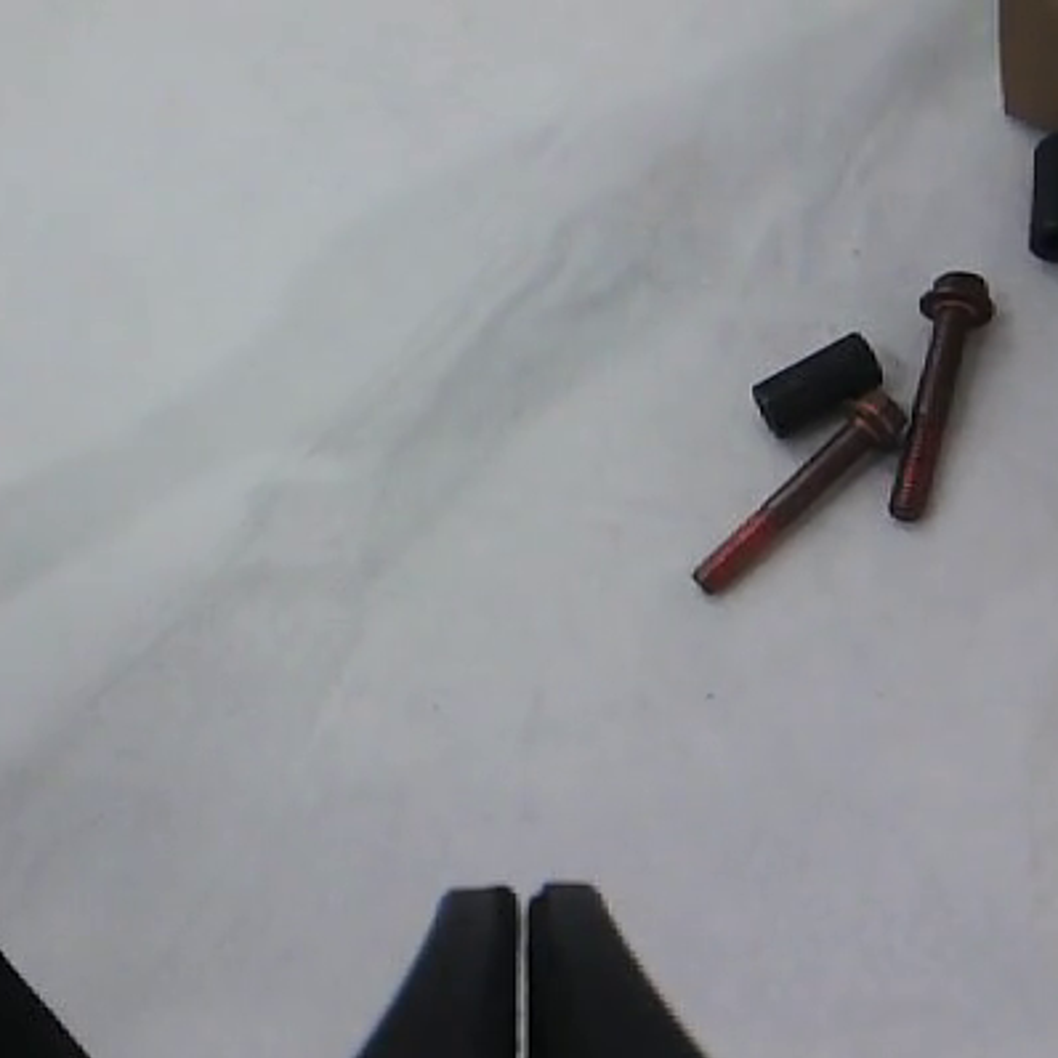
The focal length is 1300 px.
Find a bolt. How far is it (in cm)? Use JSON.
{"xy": [875, 426], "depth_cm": 36.2}
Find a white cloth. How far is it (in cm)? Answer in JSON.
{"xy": [208, 413], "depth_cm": 46.2}
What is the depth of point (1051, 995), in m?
0.30
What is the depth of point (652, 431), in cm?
40.0
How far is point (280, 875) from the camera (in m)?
0.38
